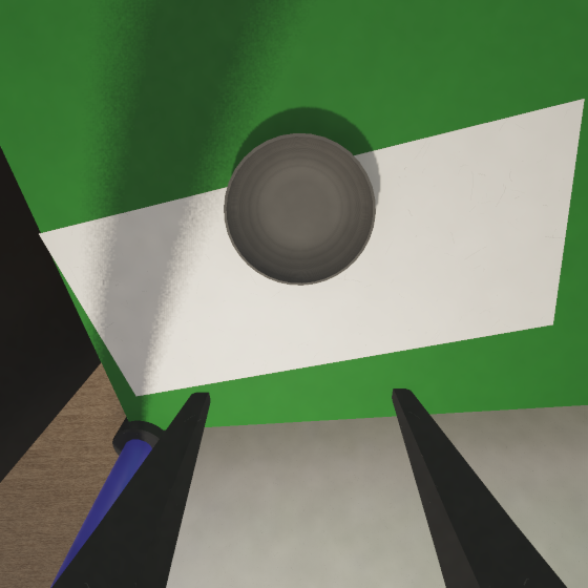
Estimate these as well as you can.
[request] What's the remaining forward stroke to the bowl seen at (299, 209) (cm)? Leave out the unit.
[reply] 28.8
[request] Compared with the jaws, is pixel (370, 188) on the left or the right?
[reply] right
[request] Which way should I jog the tool to line it up with pixel (478, 244), left or right?
[reply] right
[request] tool tip to pixel (532, 42), distance please
[cm] Leave out the unit.
[reply] 40.1
